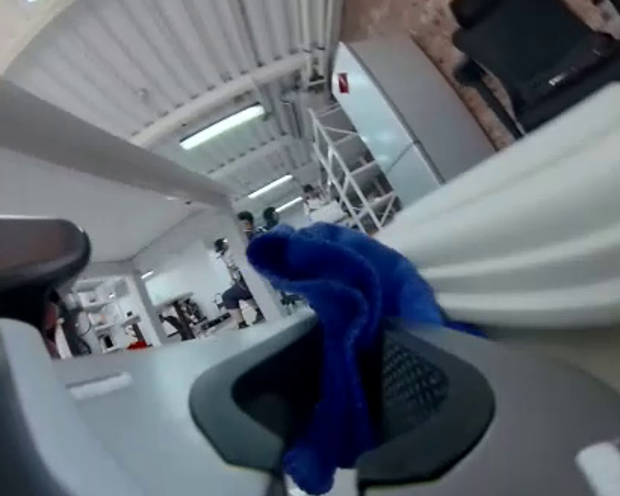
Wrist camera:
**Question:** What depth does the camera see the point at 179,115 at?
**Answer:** Somewhere near 2.40m.

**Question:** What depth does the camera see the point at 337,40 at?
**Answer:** Somewhere near 1.96m.

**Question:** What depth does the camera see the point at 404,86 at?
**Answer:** Somewhere near 1.02m.

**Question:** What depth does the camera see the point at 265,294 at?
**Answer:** Somewhere near 0.69m.

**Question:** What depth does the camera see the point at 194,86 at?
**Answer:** Somewhere near 2.23m.

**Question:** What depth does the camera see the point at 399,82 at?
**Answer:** Somewhere near 1.02m.

